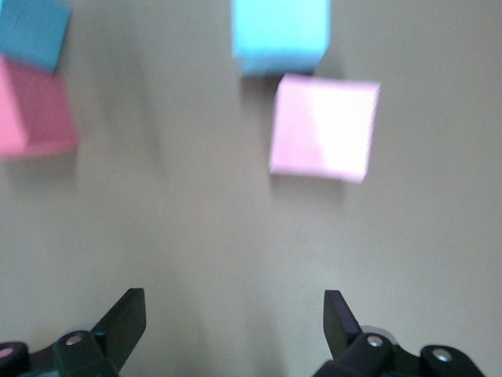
1. Sweeping the pink block seen at (325, 117) closer to the blue block seen at (34, 25): fingers go on which side of the pink block seen at (325, 117), right or left, in the camera view?
Right.
2. If the photo is flipped horizontally, on which side of the pink block seen at (325, 117) would the blue block seen at (34, 25) appear: right or left?
Right.
